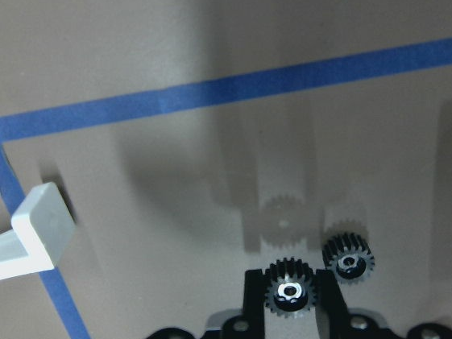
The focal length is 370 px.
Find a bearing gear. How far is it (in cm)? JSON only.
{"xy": [348, 256], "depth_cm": 16.4}
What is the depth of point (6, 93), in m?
0.14
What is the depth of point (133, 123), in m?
0.14
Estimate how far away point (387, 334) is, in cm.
11.0
